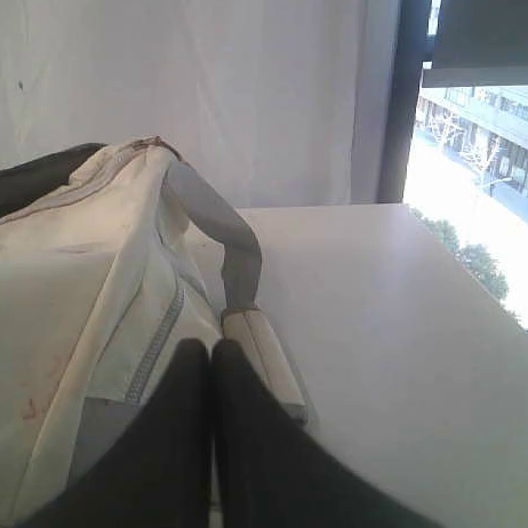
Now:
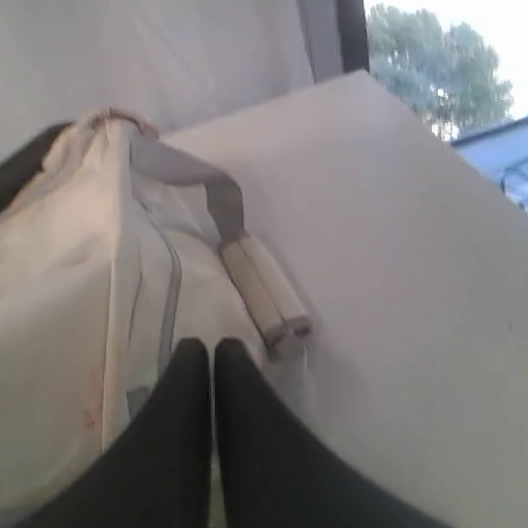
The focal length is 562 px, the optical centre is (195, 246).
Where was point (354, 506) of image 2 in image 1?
on the gripper
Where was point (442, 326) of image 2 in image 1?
[461, 461]
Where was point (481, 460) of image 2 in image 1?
out of view
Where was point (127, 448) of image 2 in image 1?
on the gripper
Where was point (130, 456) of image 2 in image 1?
on the gripper
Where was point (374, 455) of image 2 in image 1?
out of view
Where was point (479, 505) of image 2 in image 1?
out of view
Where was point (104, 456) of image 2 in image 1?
on the gripper
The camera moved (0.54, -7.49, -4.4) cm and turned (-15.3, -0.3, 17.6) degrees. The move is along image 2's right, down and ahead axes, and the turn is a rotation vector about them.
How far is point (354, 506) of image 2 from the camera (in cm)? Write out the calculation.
Same point in image 1: it moves with the camera, so can't triangulate
Estimated depth ≈ 6.2 cm
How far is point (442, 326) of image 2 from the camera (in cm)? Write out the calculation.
Same point in image 1: (461, 461)
Lens distortion: small
Without the rotation = (461, 461) rotated by (15.3, 0.3, -17.6) degrees = (481, 219)
Parallax in y = 219 - 326 = -107 px
Pixels from centre = 219 - 246 = -27 px
Depth = (focal length * move down - pixels from centre * move ahead) / parallax = (562 * (-7.49) - (-27) * (-4.4)) / (-107) = (-4209.38 - 118.8) / (-107) = -4328.18 / (-107) = 40.5 cm
